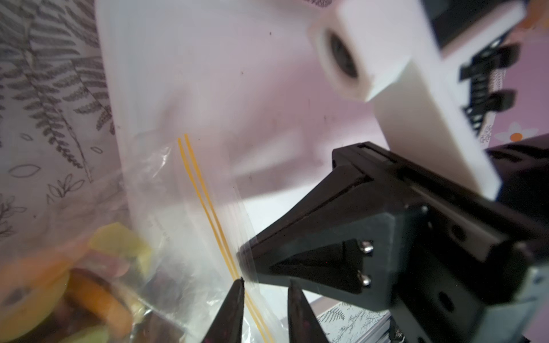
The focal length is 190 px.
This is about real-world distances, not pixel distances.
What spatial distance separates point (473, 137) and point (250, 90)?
0.11m

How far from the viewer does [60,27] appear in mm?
88

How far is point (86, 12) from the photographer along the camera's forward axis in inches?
3.56

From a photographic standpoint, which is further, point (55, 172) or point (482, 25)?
point (55, 172)

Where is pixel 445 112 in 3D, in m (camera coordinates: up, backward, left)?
(0.020, -0.062, -0.058)

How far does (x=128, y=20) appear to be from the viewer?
0.10 meters

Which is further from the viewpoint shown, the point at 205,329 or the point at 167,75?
the point at 205,329

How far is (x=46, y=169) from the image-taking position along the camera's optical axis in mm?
94

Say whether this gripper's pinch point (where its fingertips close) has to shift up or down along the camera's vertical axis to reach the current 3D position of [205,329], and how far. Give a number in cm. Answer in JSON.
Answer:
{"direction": "down", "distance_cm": 5.8}

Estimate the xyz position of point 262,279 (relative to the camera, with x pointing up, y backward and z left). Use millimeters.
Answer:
(-57, -115, 3)

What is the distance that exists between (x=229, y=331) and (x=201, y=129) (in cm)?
9.9

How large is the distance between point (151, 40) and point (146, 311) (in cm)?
15.2

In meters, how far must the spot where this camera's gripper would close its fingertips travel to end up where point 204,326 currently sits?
0.09

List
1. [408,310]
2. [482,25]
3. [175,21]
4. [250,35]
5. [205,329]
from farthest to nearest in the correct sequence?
[205,329]
[250,35]
[175,21]
[408,310]
[482,25]

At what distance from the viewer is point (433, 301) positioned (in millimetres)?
80

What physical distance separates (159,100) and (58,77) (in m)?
0.04

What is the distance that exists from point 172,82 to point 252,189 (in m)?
0.08

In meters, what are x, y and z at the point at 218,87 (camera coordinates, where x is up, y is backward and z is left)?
(0.053, -0.121, 0.031)

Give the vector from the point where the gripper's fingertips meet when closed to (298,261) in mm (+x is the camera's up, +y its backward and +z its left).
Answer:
(4, -17, -18)

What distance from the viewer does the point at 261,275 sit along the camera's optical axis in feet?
0.37

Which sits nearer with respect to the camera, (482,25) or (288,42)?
(482,25)

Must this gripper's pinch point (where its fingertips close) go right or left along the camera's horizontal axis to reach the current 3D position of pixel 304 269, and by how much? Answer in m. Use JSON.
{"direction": "right", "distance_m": 0.021}

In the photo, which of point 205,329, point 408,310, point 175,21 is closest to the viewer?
point 408,310

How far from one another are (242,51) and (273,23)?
0.03m

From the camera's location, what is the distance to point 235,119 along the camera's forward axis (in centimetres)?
13.0

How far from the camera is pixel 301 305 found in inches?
2.93
